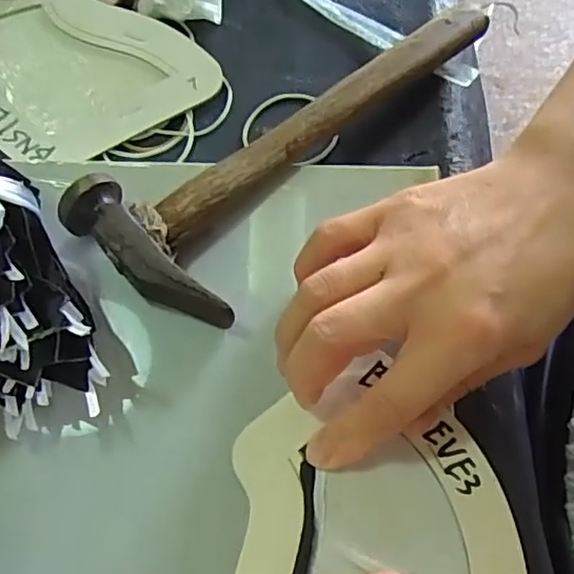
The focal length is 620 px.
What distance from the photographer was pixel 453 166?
0.322 meters

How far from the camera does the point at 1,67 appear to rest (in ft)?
1.096

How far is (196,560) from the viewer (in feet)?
0.771

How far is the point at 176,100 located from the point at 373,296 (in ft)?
0.601

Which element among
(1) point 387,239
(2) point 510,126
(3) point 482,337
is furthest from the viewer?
(2) point 510,126

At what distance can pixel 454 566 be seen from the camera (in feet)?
0.755

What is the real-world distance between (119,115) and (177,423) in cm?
17.6

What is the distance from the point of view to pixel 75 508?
244mm

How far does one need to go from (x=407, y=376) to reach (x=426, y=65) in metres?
0.183

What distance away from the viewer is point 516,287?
0.699 ft

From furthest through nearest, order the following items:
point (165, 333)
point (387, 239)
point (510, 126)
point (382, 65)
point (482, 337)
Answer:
point (510, 126)
point (382, 65)
point (165, 333)
point (387, 239)
point (482, 337)

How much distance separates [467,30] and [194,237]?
0.190 meters

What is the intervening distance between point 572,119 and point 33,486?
0.255 meters

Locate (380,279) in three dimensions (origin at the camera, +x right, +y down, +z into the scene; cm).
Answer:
(3.4, -0.3, 22.7)

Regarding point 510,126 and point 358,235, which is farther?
point 510,126

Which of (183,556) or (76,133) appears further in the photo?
(76,133)

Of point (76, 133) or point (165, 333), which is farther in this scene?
point (76, 133)

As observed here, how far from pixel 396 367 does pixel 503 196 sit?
0.250 ft

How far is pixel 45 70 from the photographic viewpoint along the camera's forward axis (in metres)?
0.337

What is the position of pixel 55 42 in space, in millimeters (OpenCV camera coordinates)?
(-129, -136, 340)

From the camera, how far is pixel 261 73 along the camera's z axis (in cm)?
35.6

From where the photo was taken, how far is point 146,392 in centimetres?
26.3

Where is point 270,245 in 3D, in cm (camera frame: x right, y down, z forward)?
(-0.8, -1.9, 28.9)
